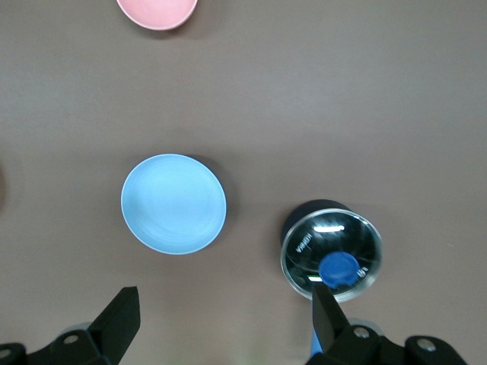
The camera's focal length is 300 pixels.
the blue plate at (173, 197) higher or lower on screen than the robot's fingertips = higher
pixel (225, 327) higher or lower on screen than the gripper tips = lower
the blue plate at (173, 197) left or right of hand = left
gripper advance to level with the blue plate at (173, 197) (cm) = 41.9
